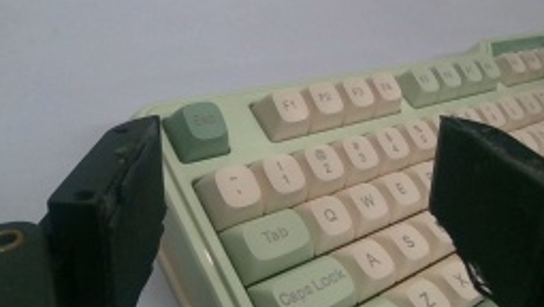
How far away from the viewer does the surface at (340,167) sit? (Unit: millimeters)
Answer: 166 mm
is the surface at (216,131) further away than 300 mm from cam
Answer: No
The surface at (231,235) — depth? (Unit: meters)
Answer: 0.137 m
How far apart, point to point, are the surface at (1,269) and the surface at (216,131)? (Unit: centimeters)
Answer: 9.4 cm
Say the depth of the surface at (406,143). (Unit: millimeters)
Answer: 189 mm
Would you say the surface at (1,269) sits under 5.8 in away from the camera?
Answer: Yes
